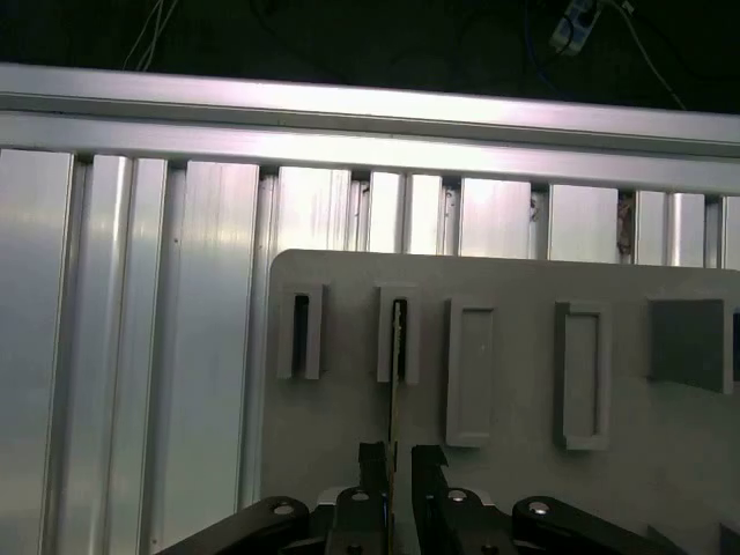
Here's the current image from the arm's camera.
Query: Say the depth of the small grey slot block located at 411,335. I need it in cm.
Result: The small grey slot block located at 411,335 sits about 17 cm away.
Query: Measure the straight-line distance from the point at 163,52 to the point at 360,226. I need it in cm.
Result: Best guess: 107 cm.
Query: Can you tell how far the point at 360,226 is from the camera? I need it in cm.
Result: Its depth is about 20 cm.
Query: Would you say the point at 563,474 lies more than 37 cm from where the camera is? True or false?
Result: false
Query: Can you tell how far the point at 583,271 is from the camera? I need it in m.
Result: Estimated at 0.19 m.
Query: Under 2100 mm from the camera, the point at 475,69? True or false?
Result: true
